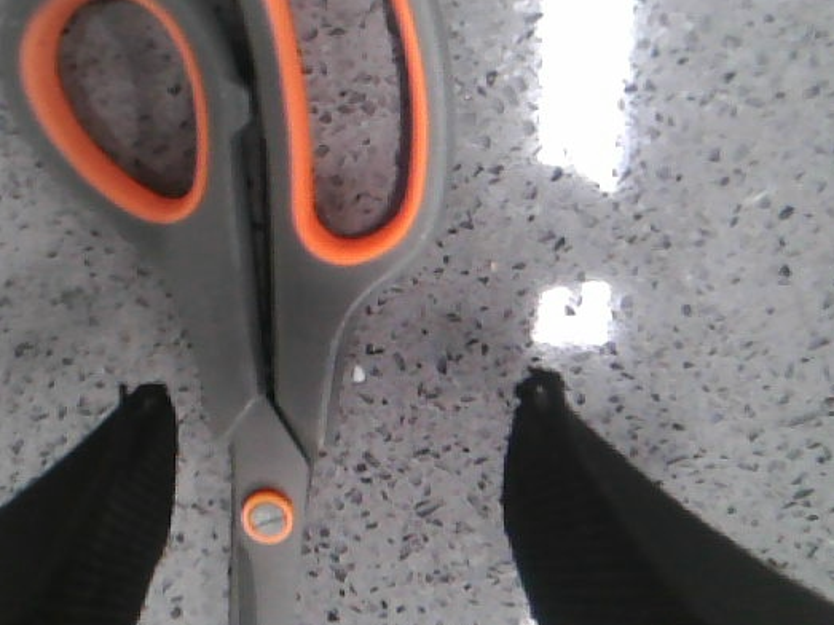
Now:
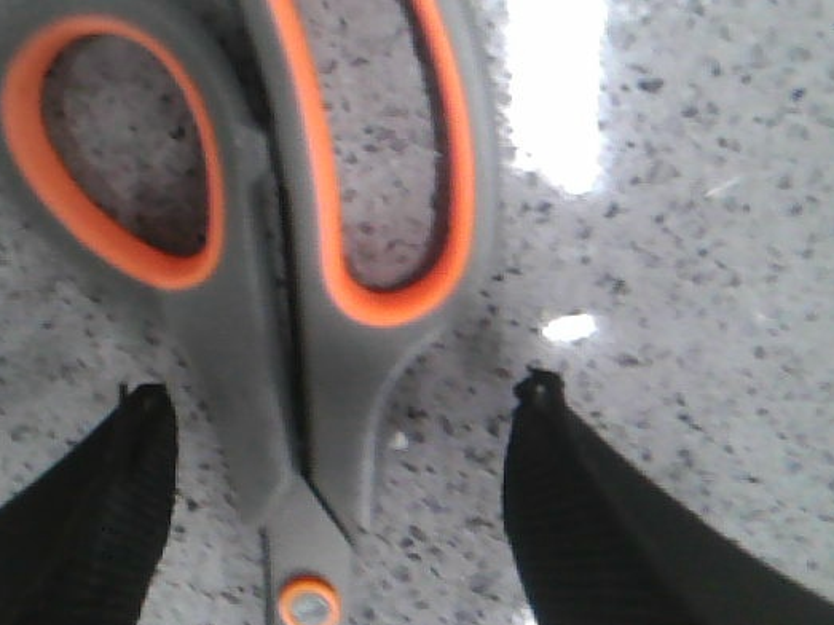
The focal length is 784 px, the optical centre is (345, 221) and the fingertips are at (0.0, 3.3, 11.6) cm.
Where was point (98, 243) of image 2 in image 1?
[99, 182]
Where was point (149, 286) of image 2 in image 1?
[141, 221]
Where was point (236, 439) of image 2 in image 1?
[211, 363]
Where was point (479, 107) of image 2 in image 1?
[438, 75]
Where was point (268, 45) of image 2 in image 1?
[255, 12]
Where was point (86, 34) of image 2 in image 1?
out of view
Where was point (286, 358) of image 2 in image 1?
[259, 293]
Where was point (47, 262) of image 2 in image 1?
[54, 197]
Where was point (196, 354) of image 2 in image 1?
[180, 285]
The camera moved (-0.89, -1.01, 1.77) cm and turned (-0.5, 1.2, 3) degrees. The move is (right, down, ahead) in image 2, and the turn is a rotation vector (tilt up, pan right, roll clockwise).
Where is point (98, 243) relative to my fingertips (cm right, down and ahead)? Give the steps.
Match in image 1: (99, 182)
Lens distortion: small
Corrected for the turn = (99, 182) rotated by (0.5, -1.2, -3) degrees = (79, 188)
Shift in y = 188 − 243 = -55 px
Pixels from centre = 188 − 221 = -33 px
Depth = (focal length × move down − pixels from centre × move ahead) / shift = (784 × (-1.01) − (-33) × 1.77) / (-55) = (-791.84 − (-58.41)) / (-55) = -733.43 / (-55) = 13.3 cm
Right of the camera = (x − centre x) × depth / focal length = (98 − 345) × 13.3 / 784 = -4.2 cm
Down from the camera = (y − centre y) × depth / focal length = (243 − 221) × 13.3 / 784 = 0.4 cm
Offset = (right, down, depth) − fingertips = (-4.2, 0.4, 13.3) − (0.0, 3.3, 11.6) = (-4.2, -2.9, 1.7) cm
If I closed now, would that point be between the fingertips? no
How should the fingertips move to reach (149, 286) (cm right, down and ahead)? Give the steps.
Match in image 1: (141, 221)
Lens distortion: small
Corrected for the turn = (141, 221) rotated by (0.5, -1.2, -3) degrees = (123, 225)
Shift in y = 225 − 286 = -61 px
Pixels from centre = 225 − 221 = 4 px
Depth = (focal length × move down − pixels from centre × move ahead) / shift = (784 × (-1.01) − 4 × 1.77) / (-61) = (-791.84 − 7.08) / (-61) = -798.92 / (-61) = 13.1 cm
Right of the camera = (x − centre x) × depth / focal length = (149 − 345) × 13.1 / 784 = -3.3 cm
Down from the camera = (y − centre y) × depth / focal length = (286 − 221) × 13.1 / 784 = 1.1 cm
Offset = (right, down, depth) − fingertips = (-3.3, 1.1, 13.1) − (0.0, 3.3, 11.6) = (-3.3, -2.2, 1.5) cm
If I closed now, would that point be between the fingertips? no
